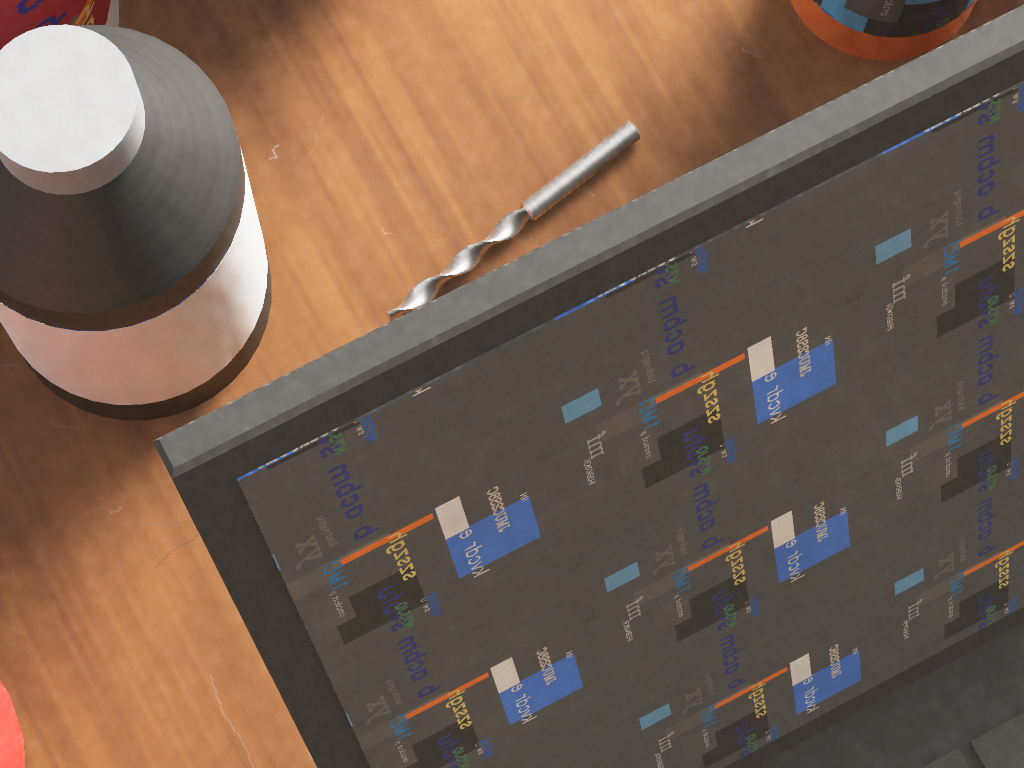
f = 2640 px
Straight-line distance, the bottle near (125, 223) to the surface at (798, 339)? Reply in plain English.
The straight-line distance between the bottle near (125, 223) and the surface at (798, 339) is 14.2 cm.
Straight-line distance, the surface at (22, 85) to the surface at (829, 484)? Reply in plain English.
The straight-line distance between the surface at (22, 85) and the surface at (829, 484) is 17.2 cm.
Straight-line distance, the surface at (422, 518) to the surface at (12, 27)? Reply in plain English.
The straight-line distance between the surface at (422, 518) and the surface at (12, 27) is 19.3 cm.
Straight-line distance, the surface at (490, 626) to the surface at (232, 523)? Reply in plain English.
The straight-line distance between the surface at (490, 626) and the surface at (232, 523) is 7.8 cm.
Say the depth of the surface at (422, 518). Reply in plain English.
From the lens, the surface at (422, 518) is about 44.7 cm away.
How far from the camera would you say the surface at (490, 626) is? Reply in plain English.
Seen from the camera, the surface at (490, 626) lies at a depth of 48.5 cm.
